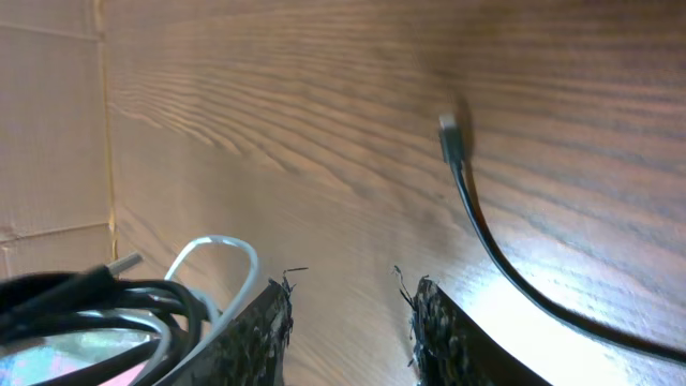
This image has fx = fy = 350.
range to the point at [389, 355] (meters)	0.27
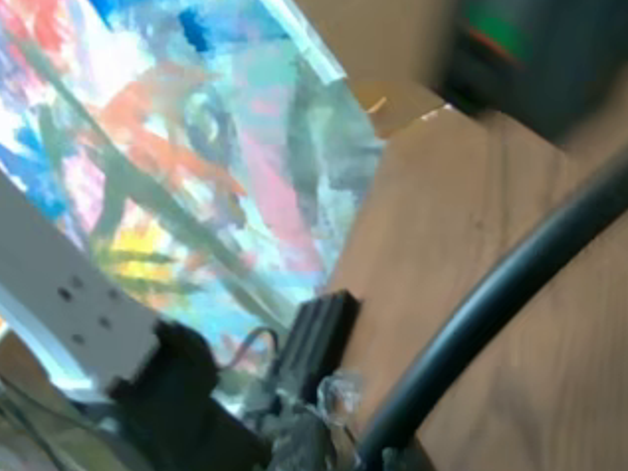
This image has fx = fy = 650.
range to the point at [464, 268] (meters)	0.56
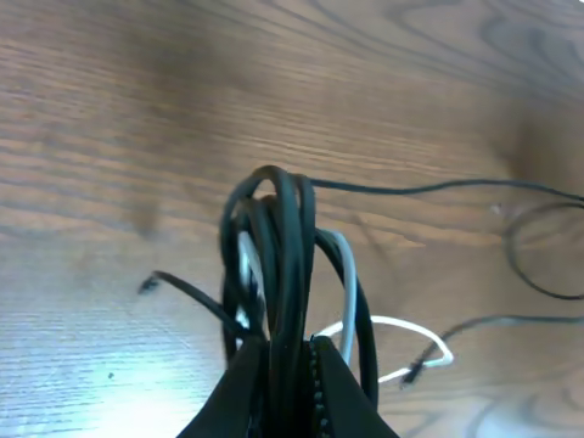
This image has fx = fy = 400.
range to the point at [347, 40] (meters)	0.39
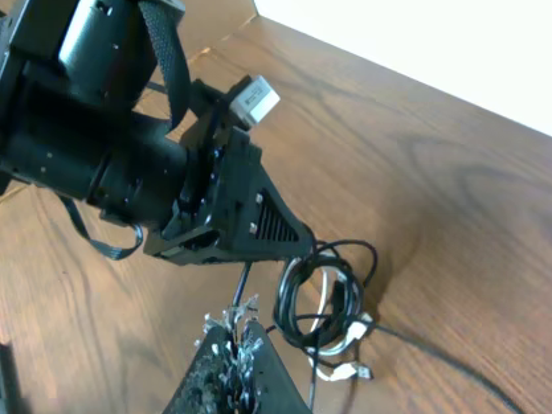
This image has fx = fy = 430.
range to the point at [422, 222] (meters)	0.53
